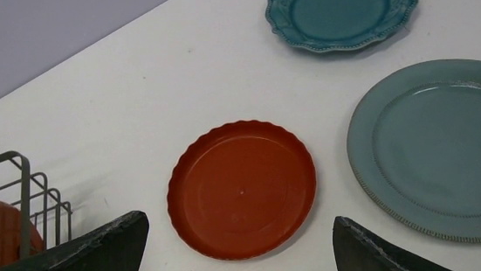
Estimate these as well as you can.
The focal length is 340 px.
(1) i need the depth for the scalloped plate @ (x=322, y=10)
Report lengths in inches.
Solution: 19.6
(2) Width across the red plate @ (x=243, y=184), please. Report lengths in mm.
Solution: 170
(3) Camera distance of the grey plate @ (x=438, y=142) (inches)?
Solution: 14.7
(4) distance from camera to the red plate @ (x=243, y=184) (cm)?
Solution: 40.6
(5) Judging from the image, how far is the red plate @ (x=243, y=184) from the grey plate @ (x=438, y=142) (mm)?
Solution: 223
